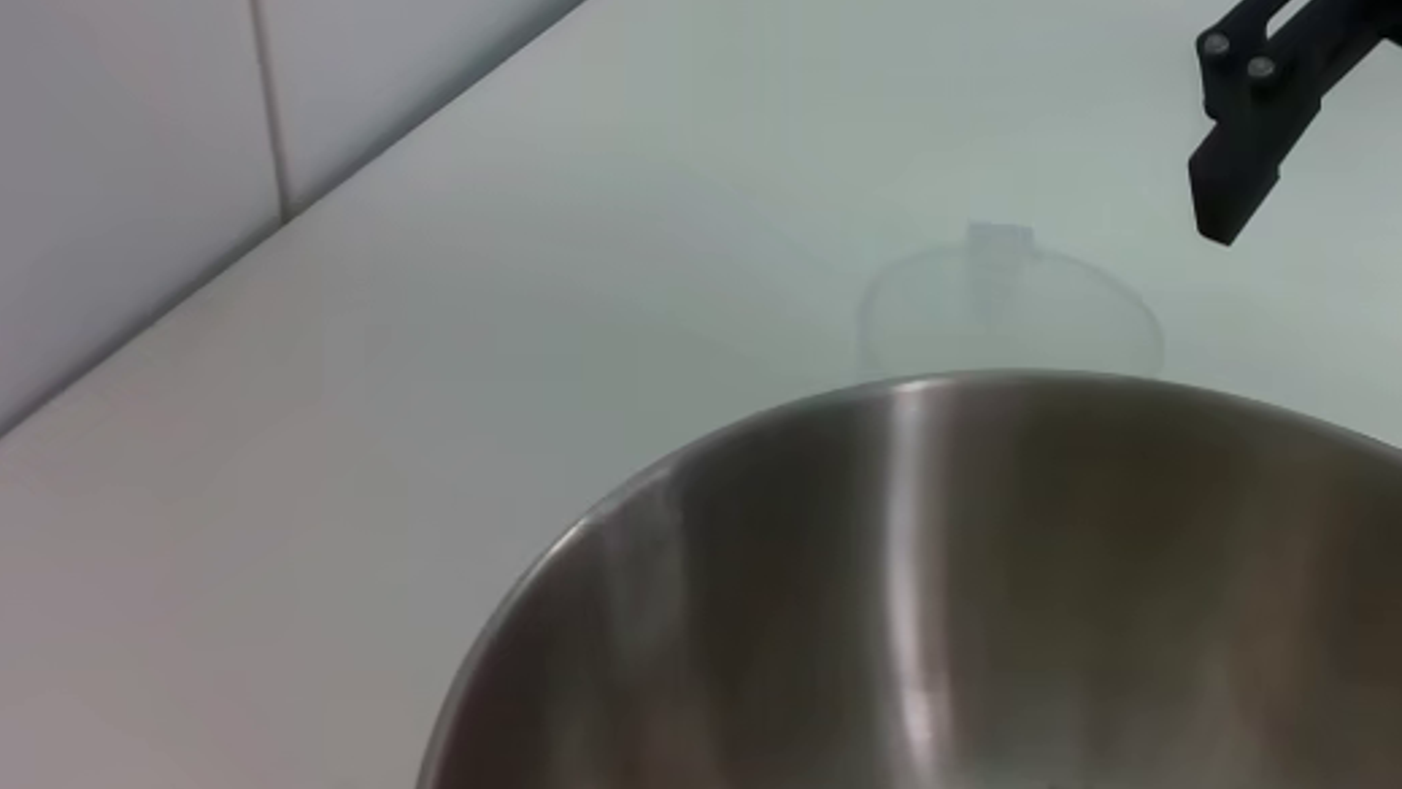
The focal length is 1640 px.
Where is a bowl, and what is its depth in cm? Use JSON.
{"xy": [1060, 549], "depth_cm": 35.0}
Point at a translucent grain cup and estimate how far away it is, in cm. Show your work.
Position in the image: (1014, 306)
Edge pixels: (862, 301), (1138, 299)
Apparent size = sqrt((1138 - 862)**2 + (301 - 299)**2) = 276 px
Actual size ~ 8.9 cm
Distance from the camera = focal length * actual size / apparent size = 1640 * 8.9 / 276 = 52.9 cm
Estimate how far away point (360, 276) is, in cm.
51.6
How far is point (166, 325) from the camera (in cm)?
48.9
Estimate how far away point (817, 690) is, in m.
0.340
